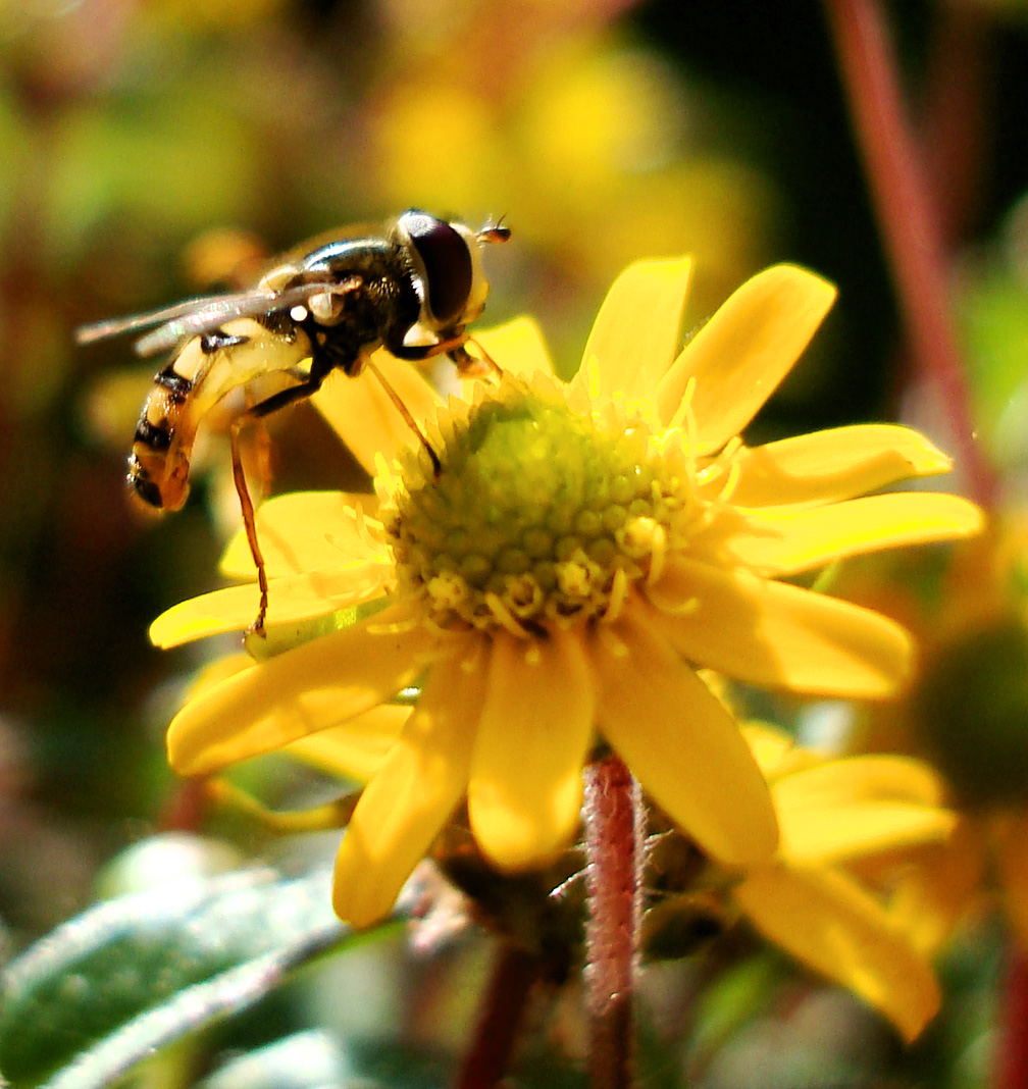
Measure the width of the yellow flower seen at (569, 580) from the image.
0.017m
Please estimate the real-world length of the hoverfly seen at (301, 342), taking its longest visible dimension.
0.011m
